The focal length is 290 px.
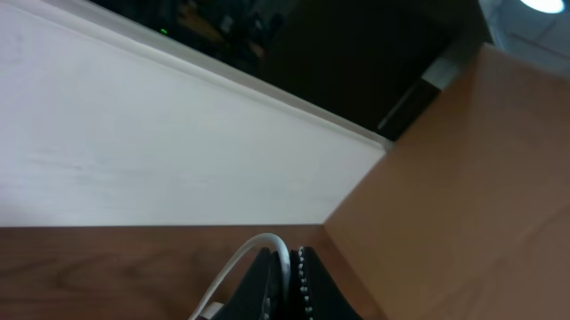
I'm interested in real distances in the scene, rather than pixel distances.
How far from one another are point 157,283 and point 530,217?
2.763 ft

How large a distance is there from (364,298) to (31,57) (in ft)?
3.100

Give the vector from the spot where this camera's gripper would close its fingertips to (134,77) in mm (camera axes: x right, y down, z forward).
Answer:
(-215, -151, 313)

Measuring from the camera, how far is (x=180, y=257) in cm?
61.0

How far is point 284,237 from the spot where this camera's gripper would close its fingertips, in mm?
814

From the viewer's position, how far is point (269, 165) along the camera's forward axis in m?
0.694

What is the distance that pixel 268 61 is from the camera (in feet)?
1.959

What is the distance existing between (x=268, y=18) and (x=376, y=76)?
13.21 inches

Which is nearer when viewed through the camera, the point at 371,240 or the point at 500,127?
the point at 500,127

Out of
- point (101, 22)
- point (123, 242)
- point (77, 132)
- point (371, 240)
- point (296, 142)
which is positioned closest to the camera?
point (101, 22)

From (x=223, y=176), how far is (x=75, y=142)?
0.283 metres

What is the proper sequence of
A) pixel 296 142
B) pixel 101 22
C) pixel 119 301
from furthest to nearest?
pixel 296 142, pixel 119 301, pixel 101 22

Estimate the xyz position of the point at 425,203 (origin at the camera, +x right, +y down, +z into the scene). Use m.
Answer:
(0.404, 0.125, 0.842)

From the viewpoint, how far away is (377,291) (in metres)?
0.913

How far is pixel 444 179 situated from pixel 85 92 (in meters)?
0.848

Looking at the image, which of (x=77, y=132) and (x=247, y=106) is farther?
(x=247, y=106)

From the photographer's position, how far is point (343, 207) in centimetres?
102.5

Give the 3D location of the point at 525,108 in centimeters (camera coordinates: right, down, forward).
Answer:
(59.0, -13.0, 70.9)

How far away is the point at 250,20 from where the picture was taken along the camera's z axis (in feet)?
1.983

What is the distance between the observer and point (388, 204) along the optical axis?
3.008ft

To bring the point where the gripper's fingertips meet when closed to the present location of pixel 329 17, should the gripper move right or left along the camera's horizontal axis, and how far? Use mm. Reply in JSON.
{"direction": "right", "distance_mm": 89}

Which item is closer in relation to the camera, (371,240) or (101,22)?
(101,22)

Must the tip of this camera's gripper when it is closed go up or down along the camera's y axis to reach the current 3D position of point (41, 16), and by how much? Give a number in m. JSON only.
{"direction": "up", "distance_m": 0.193}

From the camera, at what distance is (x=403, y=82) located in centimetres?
86.8

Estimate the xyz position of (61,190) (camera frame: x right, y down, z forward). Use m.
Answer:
(-0.364, 0.049, 0.463)

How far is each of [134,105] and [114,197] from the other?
0.645 ft

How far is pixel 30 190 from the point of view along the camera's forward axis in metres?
0.437
